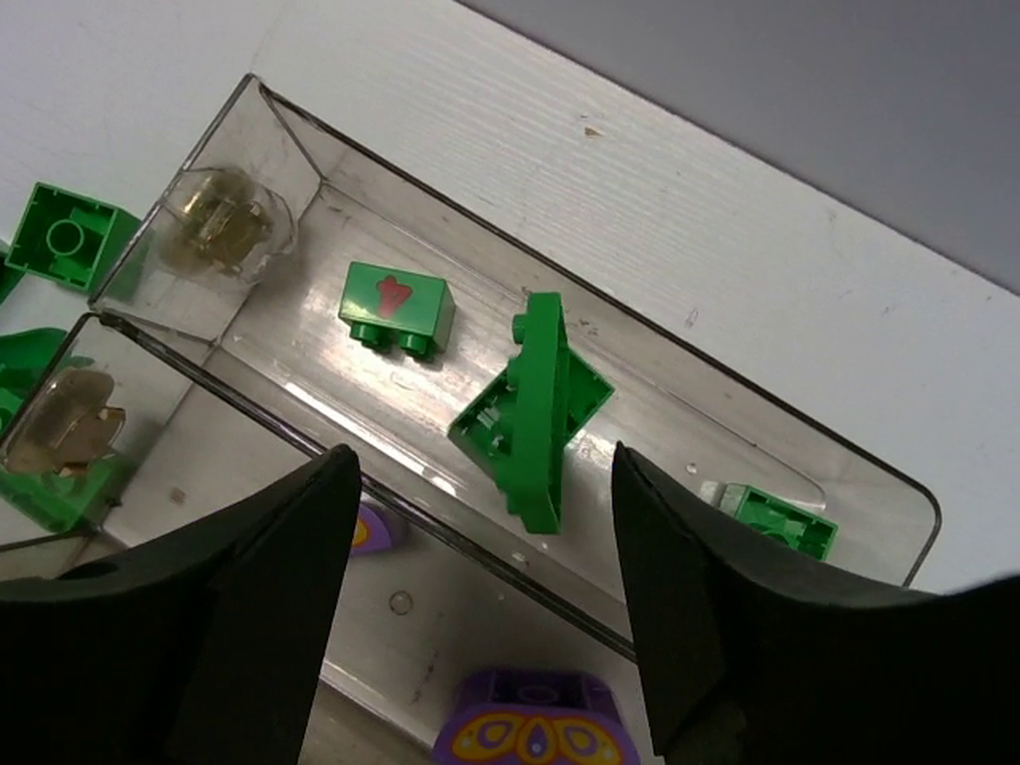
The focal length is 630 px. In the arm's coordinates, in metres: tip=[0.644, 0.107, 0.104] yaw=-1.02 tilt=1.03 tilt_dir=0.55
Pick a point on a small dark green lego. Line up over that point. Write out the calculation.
Small dark green lego: pixel (794, 526)
Where the gripper would land: (494, 468)
Offset right in the picture ≈ 0.099 m
Offset up in the picture ≈ -0.019 m
Picture right, in the arm's axes = (cos(yaw), sin(yaw)) = (cos(-1.02), sin(-1.02)) = (0.523, -0.852)
Picture up, in the arm's axes = (-sin(yaw), cos(yaw)) = (0.852, 0.523)
Move = offset right × picture right + offset up × picture up = 0.099 × (0.523, -0.852) + (-0.019) × (0.852, 0.523) = (0.036, -0.094) m
Goal = tip + move = (0.644, 0.107) + (0.036, -0.094) = (0.680, 0.013) m
Distance to move = √(0.036² + (-0.094)²) = 0.101 m
Lined up already (within 0.02 m)? 0.101 ≥ 0.02, so no
